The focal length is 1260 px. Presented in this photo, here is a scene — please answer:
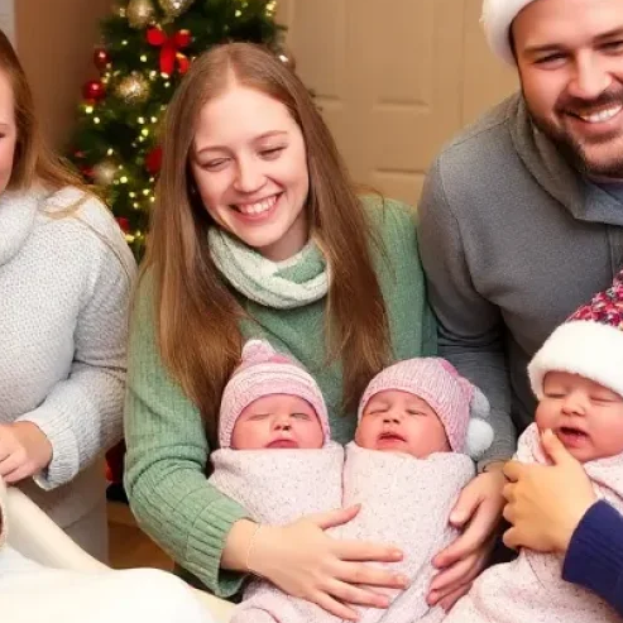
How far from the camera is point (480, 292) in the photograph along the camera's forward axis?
1913 mm

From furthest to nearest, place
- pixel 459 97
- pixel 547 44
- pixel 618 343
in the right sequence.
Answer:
1. pixel 459 97
2. pixel 547 44
3. pixel 618 343

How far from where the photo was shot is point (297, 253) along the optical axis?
1879mm

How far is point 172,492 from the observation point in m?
1.69

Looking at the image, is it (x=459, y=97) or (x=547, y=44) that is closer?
(x=547, y=44)

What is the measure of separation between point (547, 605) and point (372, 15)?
3504 millimetres

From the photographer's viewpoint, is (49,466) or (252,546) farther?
(49,466)

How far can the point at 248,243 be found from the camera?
72.1 inches

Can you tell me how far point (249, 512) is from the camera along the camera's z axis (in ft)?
5.50

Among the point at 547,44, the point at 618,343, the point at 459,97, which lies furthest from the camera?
the point at 459,97

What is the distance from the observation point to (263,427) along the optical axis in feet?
5.61

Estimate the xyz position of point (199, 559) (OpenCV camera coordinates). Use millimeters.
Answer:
(-146, 321, 1638)

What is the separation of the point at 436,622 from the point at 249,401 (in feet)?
1.26

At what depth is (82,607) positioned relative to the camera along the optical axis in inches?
52.3

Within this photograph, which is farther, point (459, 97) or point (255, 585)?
point (459, 97)

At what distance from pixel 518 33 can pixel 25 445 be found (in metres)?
0.95

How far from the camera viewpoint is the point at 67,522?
2141 millimetres

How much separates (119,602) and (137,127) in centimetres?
299

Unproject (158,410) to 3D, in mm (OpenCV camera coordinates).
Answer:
(-217, 140, 1784)

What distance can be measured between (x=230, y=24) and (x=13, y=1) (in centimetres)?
76

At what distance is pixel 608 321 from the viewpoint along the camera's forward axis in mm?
1513

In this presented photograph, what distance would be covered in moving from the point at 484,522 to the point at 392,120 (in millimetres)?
3223

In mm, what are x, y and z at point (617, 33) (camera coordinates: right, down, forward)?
(413, -376, 1713)
